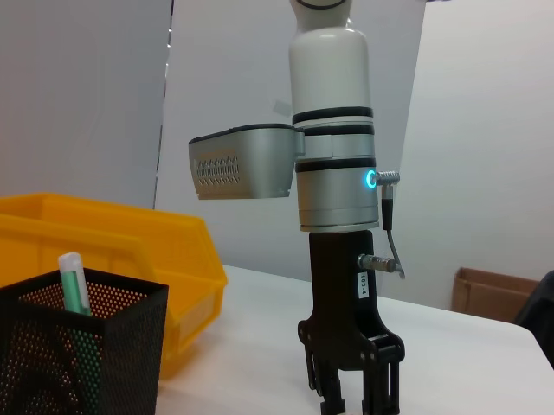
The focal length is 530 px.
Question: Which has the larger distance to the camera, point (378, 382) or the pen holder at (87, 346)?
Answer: point (378, 382)

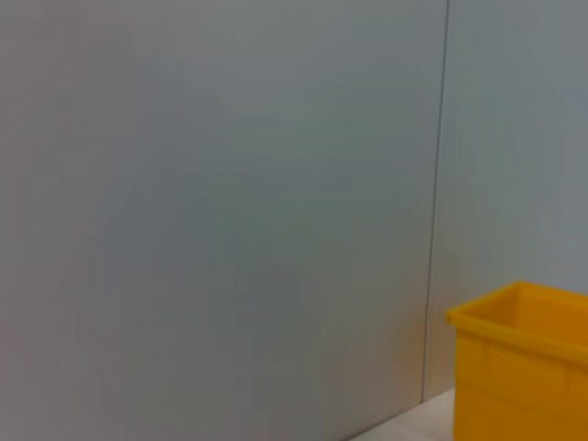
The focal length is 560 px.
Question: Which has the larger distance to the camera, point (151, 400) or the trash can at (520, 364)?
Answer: the trash can at (520, 364)

